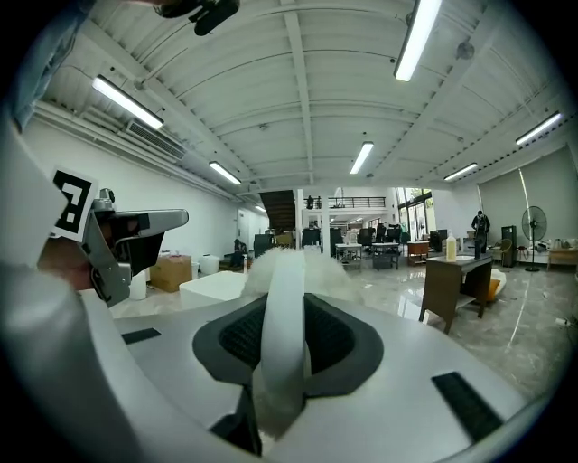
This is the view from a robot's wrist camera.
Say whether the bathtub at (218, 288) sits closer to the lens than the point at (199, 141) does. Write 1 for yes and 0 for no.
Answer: 1
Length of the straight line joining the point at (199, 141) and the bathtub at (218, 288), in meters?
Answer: Around 2.67 m.
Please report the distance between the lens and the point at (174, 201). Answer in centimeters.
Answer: Roughly 288 cm.
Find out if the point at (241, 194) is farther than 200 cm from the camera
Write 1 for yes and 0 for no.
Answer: 1
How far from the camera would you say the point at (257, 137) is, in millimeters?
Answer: It's about 2250 mm away.
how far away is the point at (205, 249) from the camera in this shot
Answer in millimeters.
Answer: I'd estimate 3911 mm.
